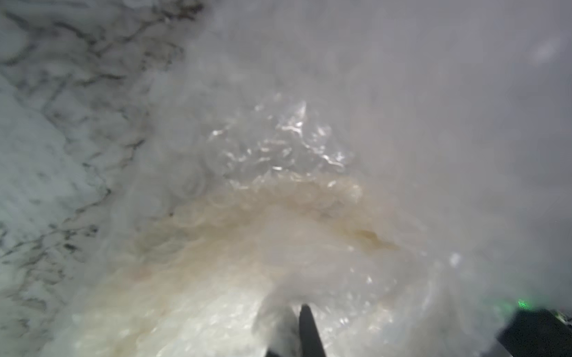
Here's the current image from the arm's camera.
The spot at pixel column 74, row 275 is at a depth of 9 centimeters.
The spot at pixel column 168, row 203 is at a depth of 8 centimeters.
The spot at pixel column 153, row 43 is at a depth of 6 centimeters.
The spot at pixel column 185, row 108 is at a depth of 7 centimeters.
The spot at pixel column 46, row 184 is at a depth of 7 centimeters.
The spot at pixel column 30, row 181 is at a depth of 7 centimeters.
